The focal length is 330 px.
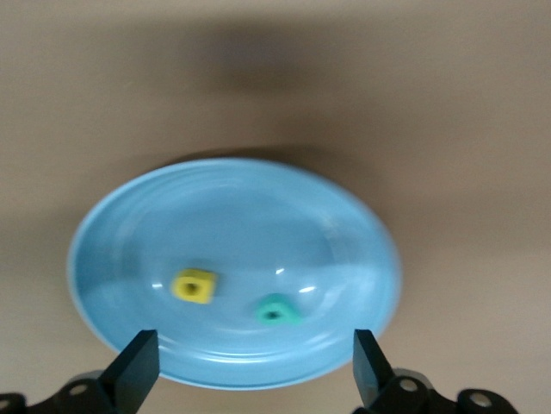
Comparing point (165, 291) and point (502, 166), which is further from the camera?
point (165, 291)

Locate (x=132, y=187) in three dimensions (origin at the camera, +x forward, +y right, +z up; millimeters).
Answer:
(171, -75, 12)

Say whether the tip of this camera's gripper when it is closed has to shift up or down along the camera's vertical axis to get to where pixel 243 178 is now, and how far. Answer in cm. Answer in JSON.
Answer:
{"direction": "up", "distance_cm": 8.0}

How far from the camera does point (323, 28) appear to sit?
5.91 inches

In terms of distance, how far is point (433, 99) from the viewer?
169mm

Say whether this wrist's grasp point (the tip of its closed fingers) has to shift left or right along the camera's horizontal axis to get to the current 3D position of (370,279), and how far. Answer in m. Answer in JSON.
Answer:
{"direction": "right", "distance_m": 0.069}

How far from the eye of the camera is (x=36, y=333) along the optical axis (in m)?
0.258

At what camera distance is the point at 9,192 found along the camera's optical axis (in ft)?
0.626

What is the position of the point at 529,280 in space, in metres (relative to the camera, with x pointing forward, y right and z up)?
(0.241, 0.183, -0.051)

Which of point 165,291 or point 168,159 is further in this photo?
point 165,291

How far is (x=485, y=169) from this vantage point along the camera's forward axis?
0.191m

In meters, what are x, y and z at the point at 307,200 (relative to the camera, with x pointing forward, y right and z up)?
(0.190, 0.017, 0.006)

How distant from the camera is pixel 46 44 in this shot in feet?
0.493

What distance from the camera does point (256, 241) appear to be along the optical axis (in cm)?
20.9

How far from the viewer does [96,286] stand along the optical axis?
0.688 feet

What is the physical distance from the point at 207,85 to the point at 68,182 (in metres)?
0.100

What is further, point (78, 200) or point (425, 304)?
point (425, 304)

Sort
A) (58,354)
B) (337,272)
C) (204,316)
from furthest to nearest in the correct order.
(58,354), (204,316), (337,272)

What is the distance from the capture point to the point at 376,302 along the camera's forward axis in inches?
8.56

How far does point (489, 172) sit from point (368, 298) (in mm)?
106

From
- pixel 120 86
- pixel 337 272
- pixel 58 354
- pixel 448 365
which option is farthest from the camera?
pixel 448 365

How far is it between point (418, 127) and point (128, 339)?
23.4 cm

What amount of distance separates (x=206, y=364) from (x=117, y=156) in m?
0.171

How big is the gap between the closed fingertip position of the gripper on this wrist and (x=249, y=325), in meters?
0.088

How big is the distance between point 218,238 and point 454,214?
0.485 feet

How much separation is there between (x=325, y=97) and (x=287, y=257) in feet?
0.332

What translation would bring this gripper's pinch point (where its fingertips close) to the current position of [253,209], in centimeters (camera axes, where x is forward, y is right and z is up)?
(3.2, -0.4, 6.3)
